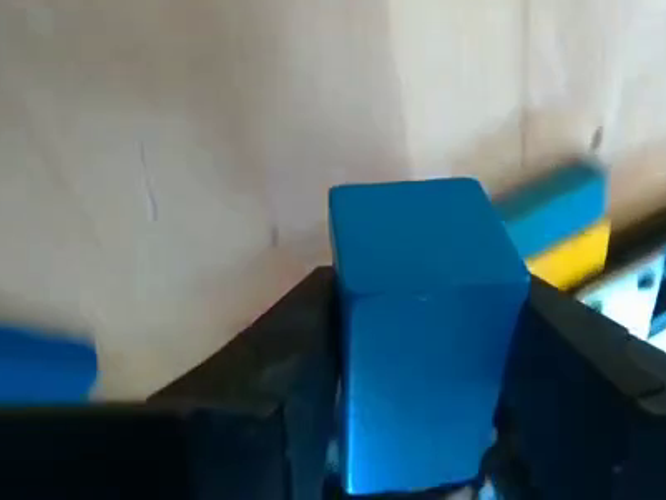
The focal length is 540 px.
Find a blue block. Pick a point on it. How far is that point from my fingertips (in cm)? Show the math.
Where the fingertips would meet: pixel (426, 294), depth ≈ 10.9 cm
Blue block: pixel (429, 264), depth ≈ 8.6 cm
Forward = object depth - fingertip depth = 8.6 - 10.9 = -2.3 cm
Right of the fingertips ≈ -0.2 cm
Down from the fingertips ≈ -0.9 cm
Total distance = sqrt(forward^2 + right^2 + down^2) = sqrt((-2.3)^2 + (-0.2)^2 + (-0.9)^2) = 2.5 cm
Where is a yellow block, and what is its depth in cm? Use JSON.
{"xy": [573, 259], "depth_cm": 22.5}
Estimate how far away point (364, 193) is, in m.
0.100
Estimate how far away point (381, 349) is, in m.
0.085
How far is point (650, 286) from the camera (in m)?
0.250
